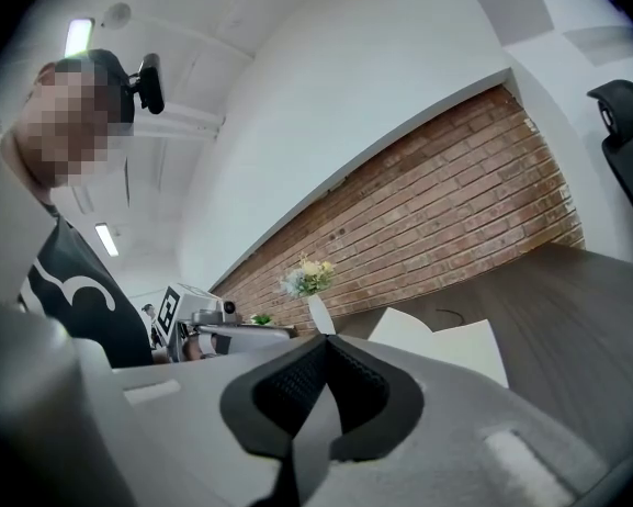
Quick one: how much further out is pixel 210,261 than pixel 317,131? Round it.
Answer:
45 inches
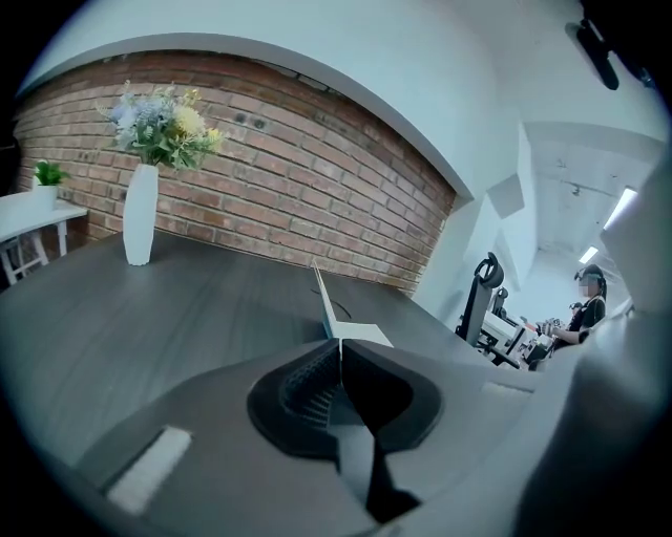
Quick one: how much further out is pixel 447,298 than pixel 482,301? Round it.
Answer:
5 inches
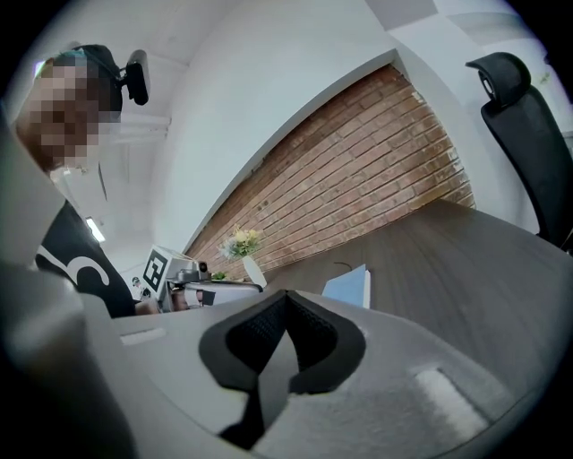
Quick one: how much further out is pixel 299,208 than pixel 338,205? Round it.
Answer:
4 inches
